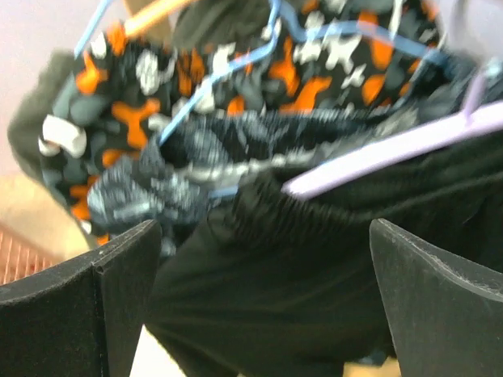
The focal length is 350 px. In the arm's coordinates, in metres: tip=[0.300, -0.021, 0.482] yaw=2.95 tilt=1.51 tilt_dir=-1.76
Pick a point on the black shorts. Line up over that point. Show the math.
Black shorts: pixel (307, 272)
Going straight down, the gripper lands at: (264, 224)
Gap right in the image ≈ 0.015 m
Gap up in the image ≈ -0.004 m
Image right, in the arm's axes = (cos(yaw), sin(yaw)) = (cos(2.95), sin(2.95)) = (-0.982, 0.190)
Image up, in the arm's axes = (-sin(yaw), cos(yaw)) = (-0.190, -0.982)
Move = gap right * image right + gap up * image up = 0.015 * (-0.982, 0.190) + (-0.004) * (-0.190, -0.982) = (-0.014, 0.007) m
Target = tip + move = (0.300, -0.021) + (-0.014, 0.007) = (0.286, -0.014) m
Distance to move = sqrt((-0.014)^2 + 0.007^2) = 0.016 m
Already lined up (within 0.02 m)? 0.016 < 0.02, so yes
